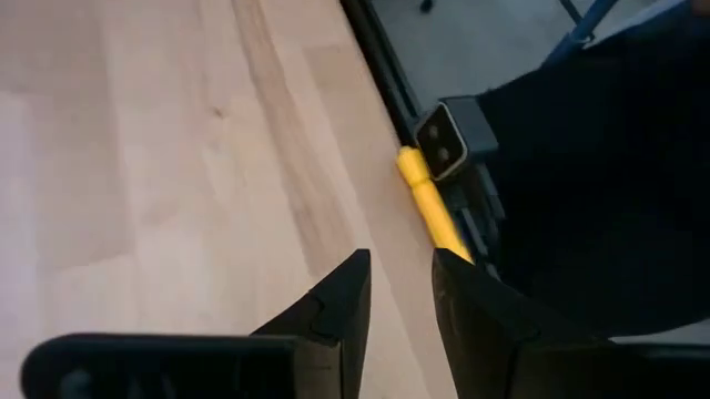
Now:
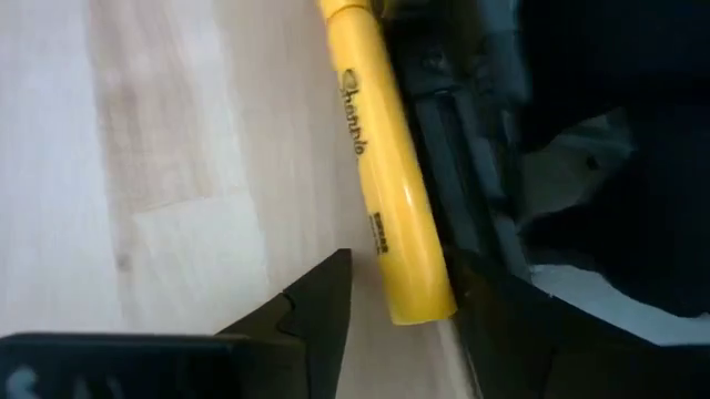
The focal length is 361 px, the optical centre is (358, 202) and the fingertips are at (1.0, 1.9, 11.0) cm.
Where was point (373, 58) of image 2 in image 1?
[435, 198]
